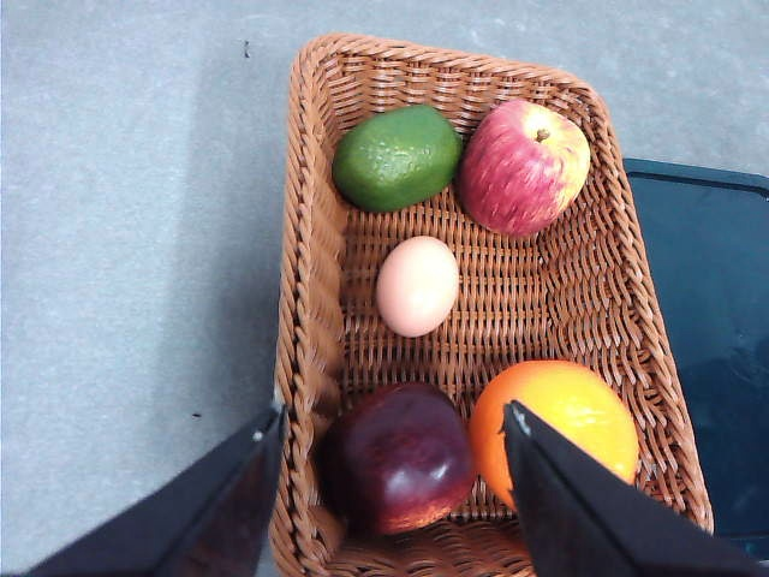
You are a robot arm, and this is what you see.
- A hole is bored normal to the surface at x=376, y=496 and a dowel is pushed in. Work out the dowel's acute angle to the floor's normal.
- Roughly 44 degrees.
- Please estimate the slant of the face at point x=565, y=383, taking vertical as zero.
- Roughly 69 degrees.
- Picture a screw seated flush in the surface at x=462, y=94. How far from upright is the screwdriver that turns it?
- Roughly 70 degrees.
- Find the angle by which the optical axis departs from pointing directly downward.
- Roughly 27 degrees.
